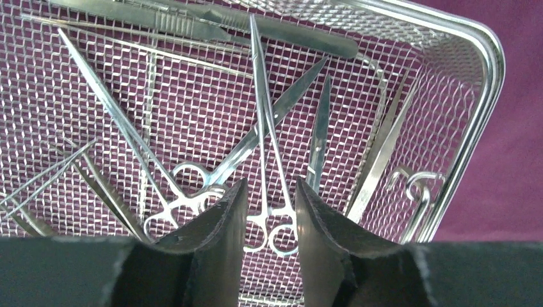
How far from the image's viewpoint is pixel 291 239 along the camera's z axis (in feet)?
0.713

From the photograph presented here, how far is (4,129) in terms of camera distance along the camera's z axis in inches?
7.19

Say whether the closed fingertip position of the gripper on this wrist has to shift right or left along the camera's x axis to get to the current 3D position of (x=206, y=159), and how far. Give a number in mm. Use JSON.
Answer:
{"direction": "left", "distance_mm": 45}

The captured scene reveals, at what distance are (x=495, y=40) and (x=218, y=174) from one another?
0.536 feet

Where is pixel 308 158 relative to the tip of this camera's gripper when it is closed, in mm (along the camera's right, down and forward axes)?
(26, -13, 44)

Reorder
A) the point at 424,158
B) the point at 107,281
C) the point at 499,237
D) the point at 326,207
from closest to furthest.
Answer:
the point at 107,281 < the point at 326,207 < the point at 424,158 < the point at 499,237

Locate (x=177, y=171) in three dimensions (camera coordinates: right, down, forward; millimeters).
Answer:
(-67, 13, 192)

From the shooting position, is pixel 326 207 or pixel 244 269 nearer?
pixel 326 207

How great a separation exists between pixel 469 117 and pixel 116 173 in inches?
8.38

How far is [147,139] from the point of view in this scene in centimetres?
18.5

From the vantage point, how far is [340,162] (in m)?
0.196

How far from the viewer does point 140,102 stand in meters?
0.178

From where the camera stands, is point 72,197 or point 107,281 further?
point 72,197

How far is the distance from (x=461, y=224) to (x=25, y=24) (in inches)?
13.04

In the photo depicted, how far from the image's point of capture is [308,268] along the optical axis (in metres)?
0.093

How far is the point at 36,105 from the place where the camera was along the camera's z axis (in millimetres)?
176

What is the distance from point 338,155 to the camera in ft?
0.636

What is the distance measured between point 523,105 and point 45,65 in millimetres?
315

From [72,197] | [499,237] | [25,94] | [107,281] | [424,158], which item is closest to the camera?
[107,281]

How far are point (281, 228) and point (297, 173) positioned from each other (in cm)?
4.5

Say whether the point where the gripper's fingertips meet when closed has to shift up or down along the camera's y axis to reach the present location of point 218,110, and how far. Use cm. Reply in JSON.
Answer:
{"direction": "up", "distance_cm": 4.5}

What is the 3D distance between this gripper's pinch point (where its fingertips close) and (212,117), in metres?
0.065

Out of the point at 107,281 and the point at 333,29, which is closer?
the point at 107,281

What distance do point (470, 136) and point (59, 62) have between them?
23.0 cm

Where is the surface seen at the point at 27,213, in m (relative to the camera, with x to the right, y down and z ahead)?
(-0.182, 0.045, 0.202)

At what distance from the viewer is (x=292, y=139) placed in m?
0.190

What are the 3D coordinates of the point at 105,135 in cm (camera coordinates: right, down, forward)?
(-11.4, -1.2, 18.5)
